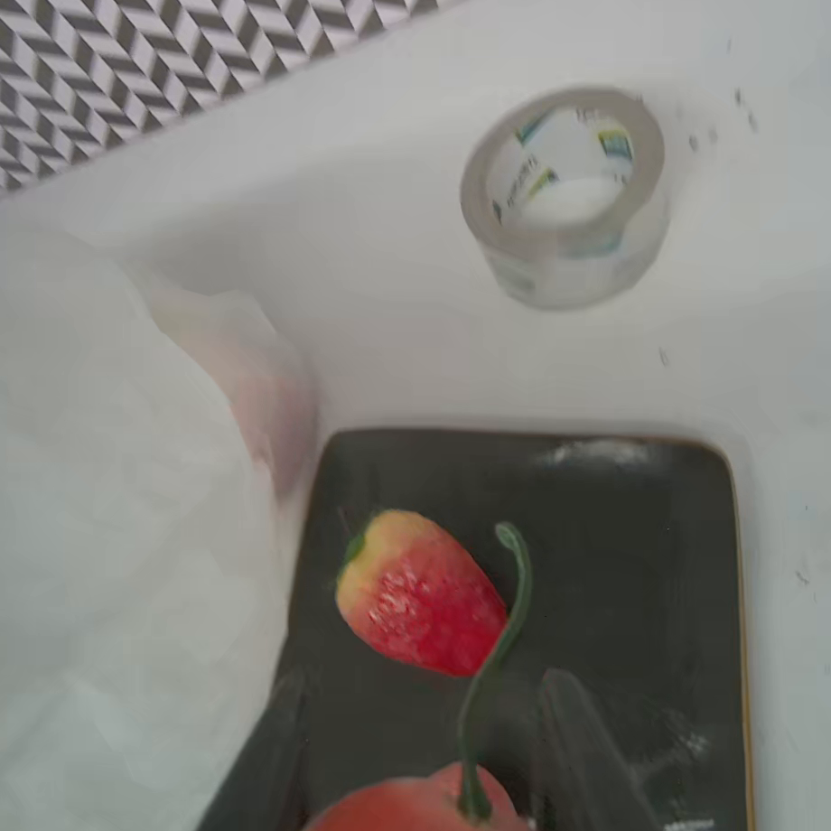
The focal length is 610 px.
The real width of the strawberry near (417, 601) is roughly sixty-nine millimetres.
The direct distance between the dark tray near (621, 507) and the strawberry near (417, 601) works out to ninety-two millimetres.
